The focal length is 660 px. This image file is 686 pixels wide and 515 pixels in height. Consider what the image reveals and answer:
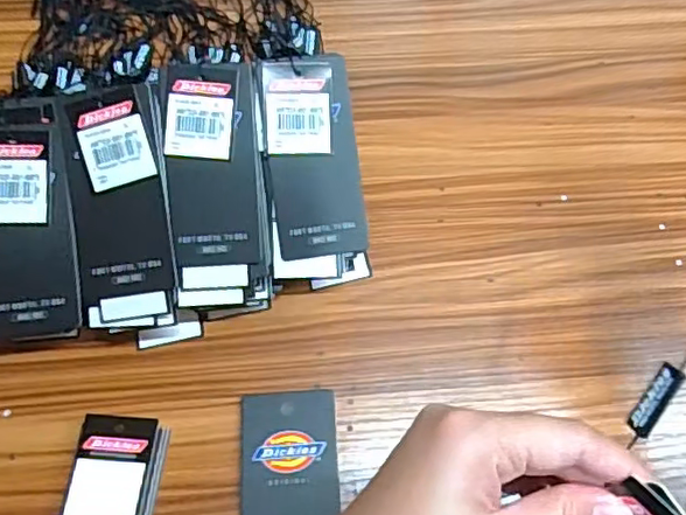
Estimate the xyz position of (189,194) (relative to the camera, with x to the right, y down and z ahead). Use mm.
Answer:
(-82, -34, 361)

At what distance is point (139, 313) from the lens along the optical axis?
35.9cm

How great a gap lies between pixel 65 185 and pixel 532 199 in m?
0.27

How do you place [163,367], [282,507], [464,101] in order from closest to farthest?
[282,507]
[163,367]
[464,101]

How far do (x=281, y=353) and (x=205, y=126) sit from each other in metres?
0.13

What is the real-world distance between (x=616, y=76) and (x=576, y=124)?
0.174 feet

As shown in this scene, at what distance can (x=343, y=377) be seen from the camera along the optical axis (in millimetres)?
371

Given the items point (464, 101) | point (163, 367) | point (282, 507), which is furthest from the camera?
point (464, 101)

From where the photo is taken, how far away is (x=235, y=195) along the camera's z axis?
1.181ft

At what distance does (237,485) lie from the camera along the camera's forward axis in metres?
0.35

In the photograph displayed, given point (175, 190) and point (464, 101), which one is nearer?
point (175, 190)

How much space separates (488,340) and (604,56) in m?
0.23

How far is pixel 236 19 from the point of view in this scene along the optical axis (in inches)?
18.40

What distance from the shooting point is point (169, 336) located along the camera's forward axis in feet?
1.26

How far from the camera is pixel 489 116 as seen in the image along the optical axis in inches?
17.08

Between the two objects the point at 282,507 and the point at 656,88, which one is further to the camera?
the point at 656,88

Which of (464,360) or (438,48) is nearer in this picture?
(464,360)

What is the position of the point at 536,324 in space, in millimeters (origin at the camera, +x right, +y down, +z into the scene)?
(111, 38, 377)

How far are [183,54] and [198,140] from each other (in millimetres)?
120

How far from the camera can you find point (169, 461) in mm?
353

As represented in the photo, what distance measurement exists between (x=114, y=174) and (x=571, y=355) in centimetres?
26.8

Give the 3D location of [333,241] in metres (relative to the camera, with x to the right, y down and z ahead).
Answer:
(-0.005, -0.009, 0.369)

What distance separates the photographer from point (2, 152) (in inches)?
13.82
